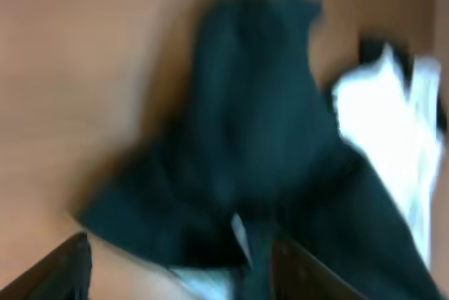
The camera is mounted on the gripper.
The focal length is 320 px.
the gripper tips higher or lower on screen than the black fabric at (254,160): Lower.
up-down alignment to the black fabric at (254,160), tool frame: 11.0cm down.
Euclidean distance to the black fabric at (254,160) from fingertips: 26.9cm.
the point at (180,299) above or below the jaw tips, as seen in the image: Below.
